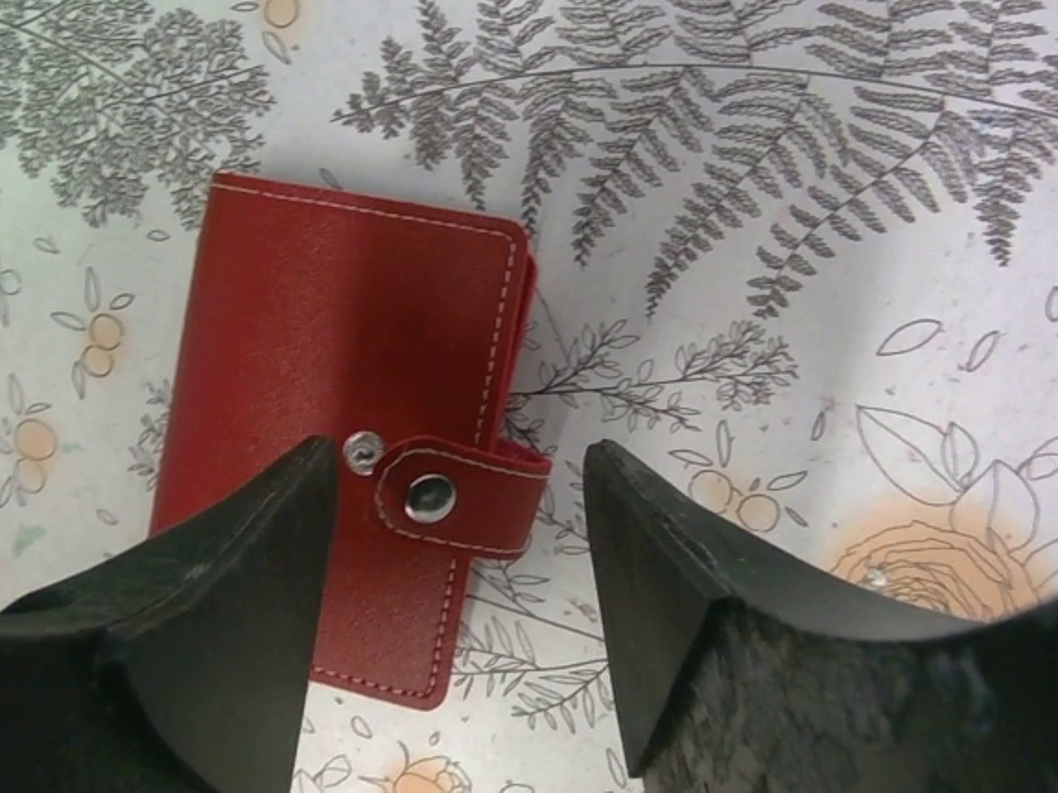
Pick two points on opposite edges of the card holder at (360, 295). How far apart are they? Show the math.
Actual size ≈ 10.2 cm
Edge pixels: (319, 680), (398, 201)
Size in the image = √((398 - 319)² + (680 - 201)²) = 485 px
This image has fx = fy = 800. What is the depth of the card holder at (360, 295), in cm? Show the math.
Distance = focal length × actual size / size in the image = 800 × 10.2 / 485 = 16.8 cm
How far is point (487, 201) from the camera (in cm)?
17.6
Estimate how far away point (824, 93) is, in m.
0.16
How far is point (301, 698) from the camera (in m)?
0.12
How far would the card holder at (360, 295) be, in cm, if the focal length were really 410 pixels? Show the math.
Distance = focal length × actual size / size in the image = 410 × 10.2 / 485 = 8.6 cm
